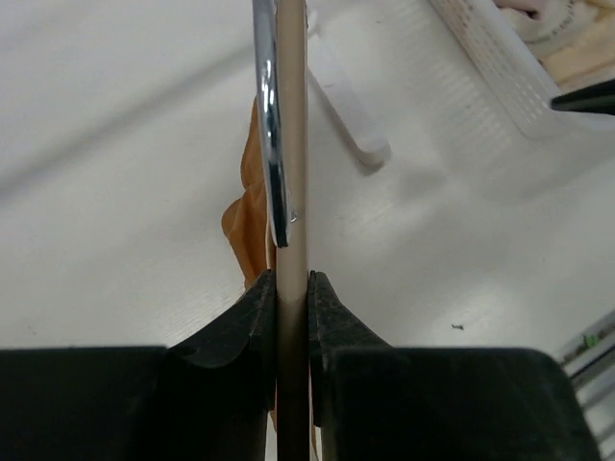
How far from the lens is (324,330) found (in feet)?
0.284

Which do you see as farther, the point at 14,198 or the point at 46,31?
the point at 46,31

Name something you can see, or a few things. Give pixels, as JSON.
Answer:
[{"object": "rust brown brief", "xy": [246, 219]}, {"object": "hanger", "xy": [291, 144]}]

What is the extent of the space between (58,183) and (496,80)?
1.556 ft

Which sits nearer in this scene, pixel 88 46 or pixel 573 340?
pixel 573 340

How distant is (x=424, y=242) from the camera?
38.8 centimetres

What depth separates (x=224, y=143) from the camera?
0.404m

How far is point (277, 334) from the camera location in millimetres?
117

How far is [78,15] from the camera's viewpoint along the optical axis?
0.430m

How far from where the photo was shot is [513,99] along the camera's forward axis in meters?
0.377

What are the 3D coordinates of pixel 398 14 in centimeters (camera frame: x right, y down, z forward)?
(10.2, -25.7, 43.2)

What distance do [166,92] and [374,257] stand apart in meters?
0.290

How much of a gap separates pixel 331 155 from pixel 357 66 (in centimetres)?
11.0

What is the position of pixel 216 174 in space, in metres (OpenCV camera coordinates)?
(-0.099, -0.065, 0.399)

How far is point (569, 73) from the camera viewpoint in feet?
1.298

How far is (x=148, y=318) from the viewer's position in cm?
37.3

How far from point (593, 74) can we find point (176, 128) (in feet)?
1.468
